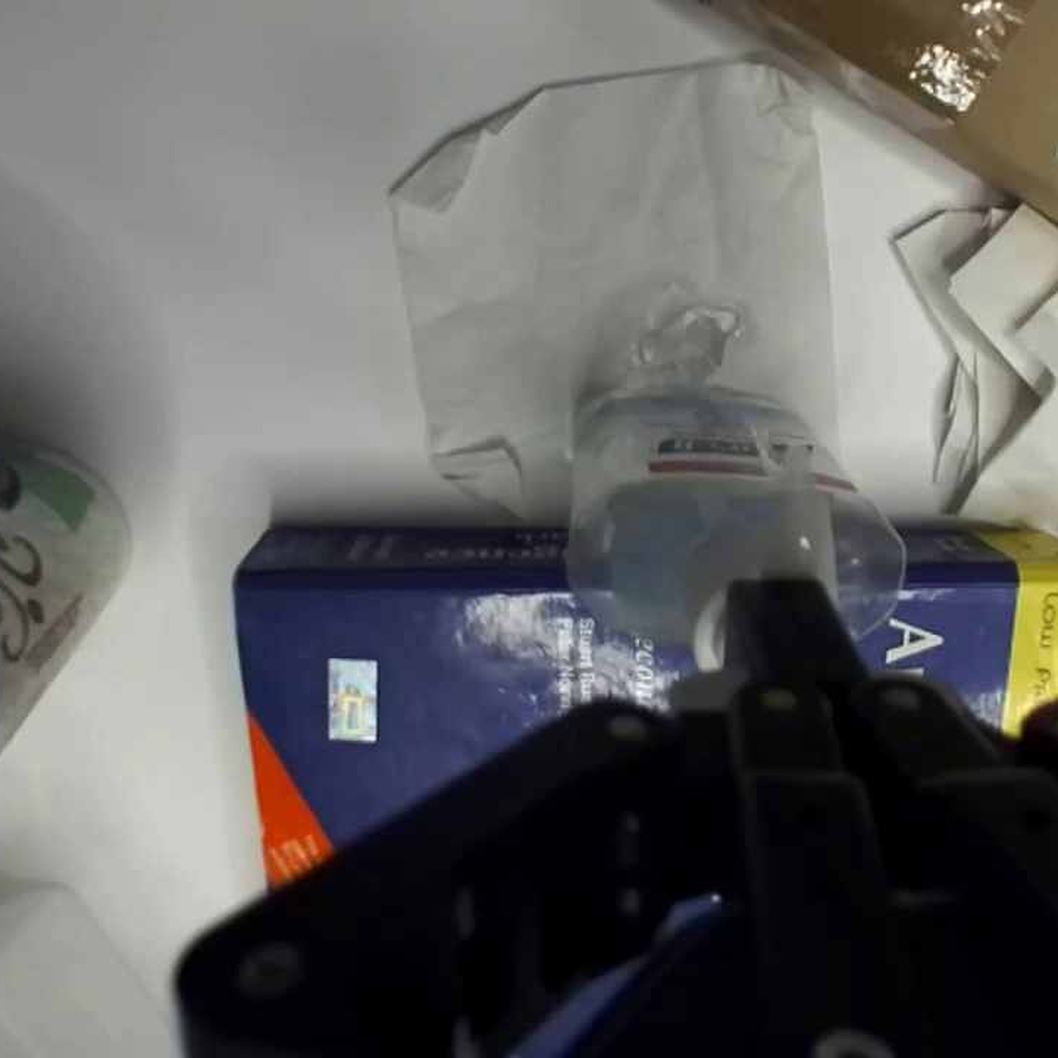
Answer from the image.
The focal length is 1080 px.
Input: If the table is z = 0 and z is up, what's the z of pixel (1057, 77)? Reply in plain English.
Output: It's 1.7 inches up.
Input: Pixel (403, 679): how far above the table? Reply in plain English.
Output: It's 1.7 inches up.
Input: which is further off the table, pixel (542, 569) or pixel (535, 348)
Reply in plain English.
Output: It's pixel (542, 569).
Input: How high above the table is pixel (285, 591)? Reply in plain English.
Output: It's 1.7 inches up.
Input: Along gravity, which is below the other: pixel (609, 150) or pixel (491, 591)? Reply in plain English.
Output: It's pixel (609, 150).
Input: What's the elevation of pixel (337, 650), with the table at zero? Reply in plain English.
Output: Its height is 1.7 inches.
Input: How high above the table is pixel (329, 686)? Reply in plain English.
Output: It's 1.7 inches up.
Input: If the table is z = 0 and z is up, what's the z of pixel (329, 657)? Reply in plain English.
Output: It's 1.7 inches up.
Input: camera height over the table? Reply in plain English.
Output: The camera is at 12.3 inches.
